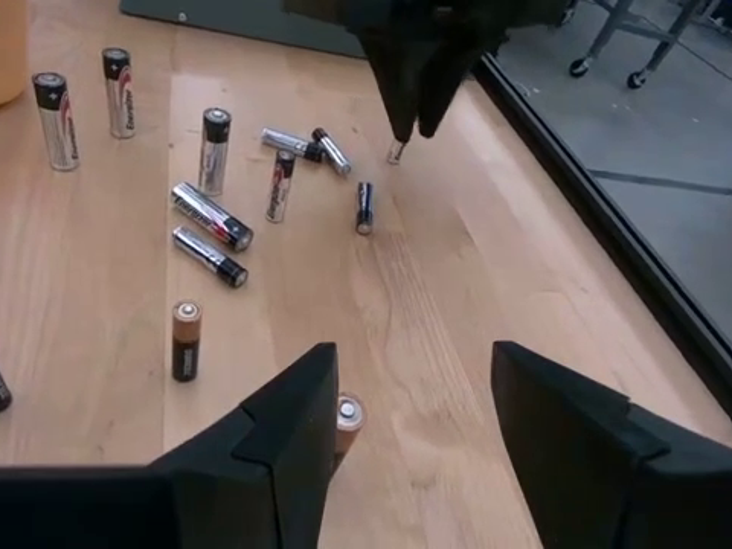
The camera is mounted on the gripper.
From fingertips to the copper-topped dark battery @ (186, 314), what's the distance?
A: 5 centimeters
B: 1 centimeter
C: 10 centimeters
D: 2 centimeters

C

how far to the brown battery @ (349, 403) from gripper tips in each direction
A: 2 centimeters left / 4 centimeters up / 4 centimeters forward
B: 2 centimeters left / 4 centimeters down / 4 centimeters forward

B

